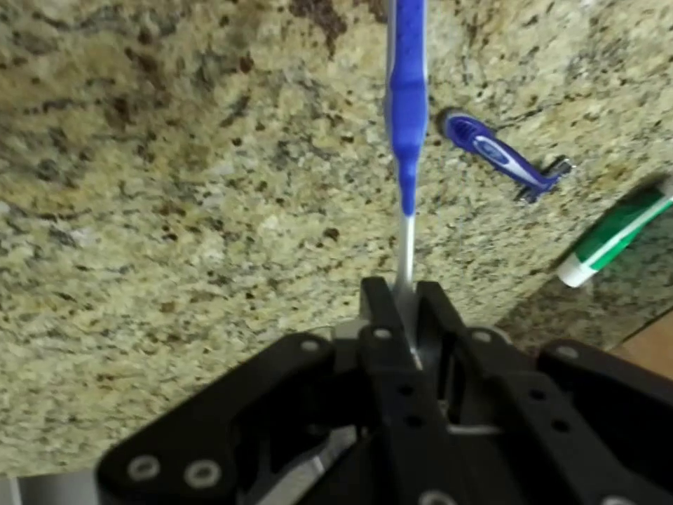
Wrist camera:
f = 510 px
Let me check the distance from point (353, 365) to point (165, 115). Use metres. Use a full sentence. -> The direct distance between point (353, 365) and point (165, 115) works out to 0.143 meters.
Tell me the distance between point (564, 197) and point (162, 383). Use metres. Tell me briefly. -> The 3D distance between point (564, 197) and point (162, 383) comes to 0.334 meters.
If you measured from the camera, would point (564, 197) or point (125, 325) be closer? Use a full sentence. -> Comparing point (564, 197) with point (125, 325), the nearer to the camera is point (125, 325).
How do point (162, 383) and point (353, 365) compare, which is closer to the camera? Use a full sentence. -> Comparing how far point (162, 383) and point (353, 365) are from the camera, the nearer is point (353, 365).
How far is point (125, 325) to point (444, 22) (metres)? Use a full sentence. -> The real-world distance between point (125, 325) and point (444, 22) is approximately 0.241 meters.
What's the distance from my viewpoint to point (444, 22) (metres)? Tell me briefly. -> The picture puts point (444, 22) at a depth of 0.234 meters.
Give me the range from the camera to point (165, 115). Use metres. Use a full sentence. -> Relative to the camera, point (165, 115) sits at a depth of 0.211 meters.
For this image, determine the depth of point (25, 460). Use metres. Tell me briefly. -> The z-distance from the camera to point (25, 460) is 0.384 meters.
